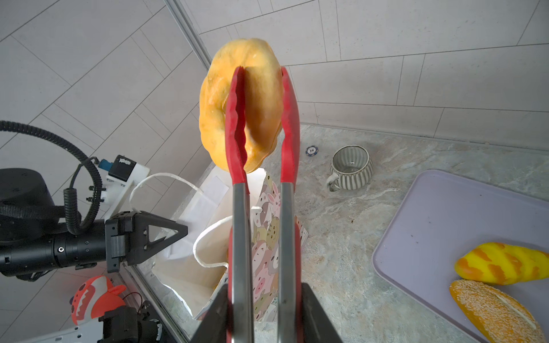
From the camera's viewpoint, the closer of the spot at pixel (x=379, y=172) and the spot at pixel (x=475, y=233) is the spot at pixel (x=475, y=233).
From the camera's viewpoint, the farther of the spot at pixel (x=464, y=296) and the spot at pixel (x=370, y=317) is the spot at pixel (x=370, y=317).
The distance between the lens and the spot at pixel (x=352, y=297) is 39.5 cm.
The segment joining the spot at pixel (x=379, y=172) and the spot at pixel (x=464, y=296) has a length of 27.8 cm.
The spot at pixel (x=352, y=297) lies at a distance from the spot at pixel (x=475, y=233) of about 25.9 cm.
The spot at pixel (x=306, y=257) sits 47.1 cm from the camera.
